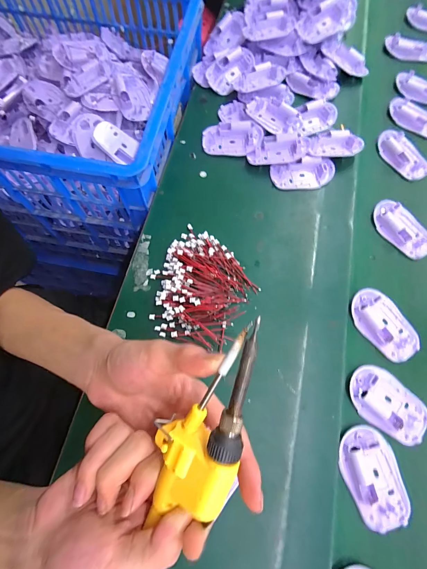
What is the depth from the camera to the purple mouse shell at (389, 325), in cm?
36.0
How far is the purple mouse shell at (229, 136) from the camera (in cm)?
44.9
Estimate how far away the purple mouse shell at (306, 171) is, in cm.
43.3
